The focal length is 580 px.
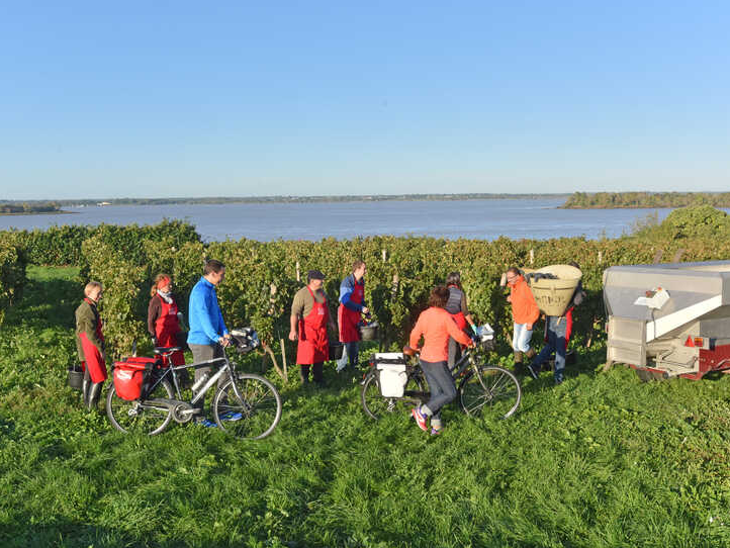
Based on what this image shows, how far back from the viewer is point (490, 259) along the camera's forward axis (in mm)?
14653

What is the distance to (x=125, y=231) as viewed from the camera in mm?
31491

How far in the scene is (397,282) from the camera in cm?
1092

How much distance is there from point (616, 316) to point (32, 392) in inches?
339

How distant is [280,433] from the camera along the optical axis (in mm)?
6380

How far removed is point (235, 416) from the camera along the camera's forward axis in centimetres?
652

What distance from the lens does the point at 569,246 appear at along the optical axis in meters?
17.0

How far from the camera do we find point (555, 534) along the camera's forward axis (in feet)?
14.5

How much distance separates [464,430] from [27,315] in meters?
12.0

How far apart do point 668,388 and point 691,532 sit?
13.8 feet

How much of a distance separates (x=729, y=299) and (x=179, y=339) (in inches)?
294

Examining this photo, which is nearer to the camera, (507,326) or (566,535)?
(566,535)

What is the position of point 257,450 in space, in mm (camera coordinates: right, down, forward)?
(-1114, 1824, 5974)

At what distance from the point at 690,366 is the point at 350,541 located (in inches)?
228

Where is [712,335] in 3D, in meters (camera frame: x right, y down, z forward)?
(4.65, 0.82, 7.72)

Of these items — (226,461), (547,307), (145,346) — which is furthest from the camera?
(145,346)

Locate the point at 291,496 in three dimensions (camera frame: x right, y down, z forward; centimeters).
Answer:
(-63, 192, 499)

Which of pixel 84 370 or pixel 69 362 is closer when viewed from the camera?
pixel 84 370

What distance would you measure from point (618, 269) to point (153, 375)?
6.63m

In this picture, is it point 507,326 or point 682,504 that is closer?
point 682,504

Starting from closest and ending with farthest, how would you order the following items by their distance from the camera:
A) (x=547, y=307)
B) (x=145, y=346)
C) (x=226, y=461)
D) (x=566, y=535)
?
(x=566, y=535) → (x=226, y=461) → (x=547, y=307) → (x=145, y=346)

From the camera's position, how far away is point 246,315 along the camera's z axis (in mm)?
10095

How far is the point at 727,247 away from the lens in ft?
56.1
